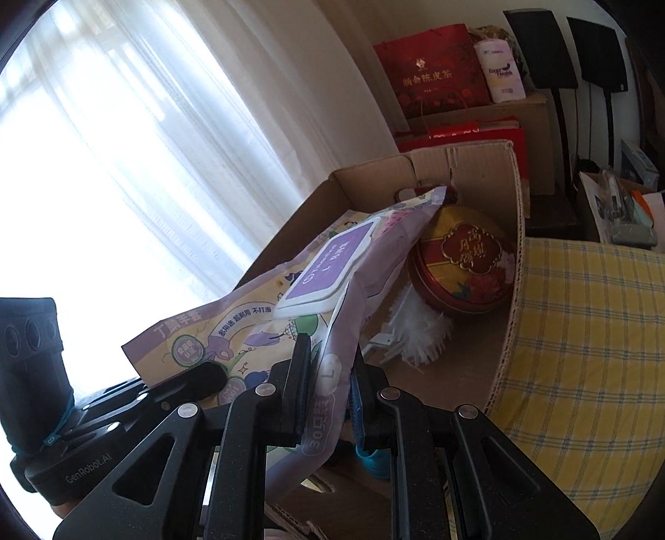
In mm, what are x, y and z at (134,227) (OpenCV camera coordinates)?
(-265, -67, 276)

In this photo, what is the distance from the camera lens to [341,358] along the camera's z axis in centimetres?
9.9

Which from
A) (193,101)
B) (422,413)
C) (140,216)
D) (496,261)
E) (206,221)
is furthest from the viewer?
(206,221)

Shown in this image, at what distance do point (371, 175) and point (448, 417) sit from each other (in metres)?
0.306

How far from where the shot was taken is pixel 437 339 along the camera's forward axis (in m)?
0.211

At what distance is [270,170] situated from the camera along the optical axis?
311 mm

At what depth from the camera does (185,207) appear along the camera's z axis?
0.311 m

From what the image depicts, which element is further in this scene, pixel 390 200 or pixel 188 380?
pixel 390 200

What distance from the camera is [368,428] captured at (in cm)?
6.5

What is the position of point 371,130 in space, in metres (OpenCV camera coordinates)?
(0.081, -0.258, 0.397)

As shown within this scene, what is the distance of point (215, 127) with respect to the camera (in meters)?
0.266

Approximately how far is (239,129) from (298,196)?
123 mm

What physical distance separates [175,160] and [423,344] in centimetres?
36.6

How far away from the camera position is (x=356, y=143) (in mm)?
400

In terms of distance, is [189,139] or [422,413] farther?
[189,139]

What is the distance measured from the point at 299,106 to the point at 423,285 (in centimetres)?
30.1

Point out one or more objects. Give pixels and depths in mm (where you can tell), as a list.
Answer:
- white bag (501, 71)
- box (511, 258): 203 mm
- red gift bag (432, 75): 395 mm
- yellow checked cloth (582, 332)

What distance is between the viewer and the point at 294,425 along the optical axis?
0.218ft
